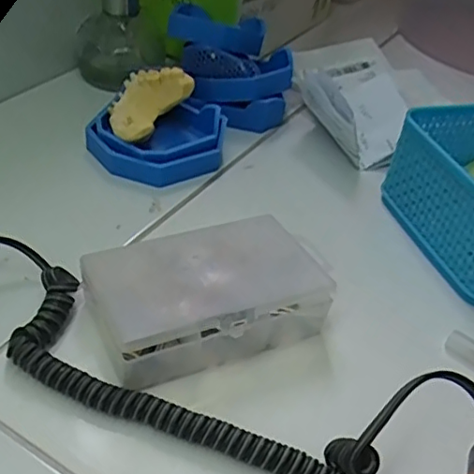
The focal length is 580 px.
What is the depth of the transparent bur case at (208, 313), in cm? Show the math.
Edge pixels: (97, 329), (319, 261)
Real span ≈ 12.3 cm
Span in the image = √((319 - 97)² + (329 - 261)²) = 232 px
Depth = focal length × real span / span in the image = 580 × 12.3 / 232 = 30.8 cm
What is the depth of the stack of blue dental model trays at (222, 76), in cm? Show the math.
Edge pixels: (252, 17), (253, 133)
Real span ≈ 9.5 cm
Span in the image = √((253 - 252)² + (133 - 17)²) = 116 px
Depth = focal length × real span / span in the image = 580 × 9.5 / 116 = 47.5 cm
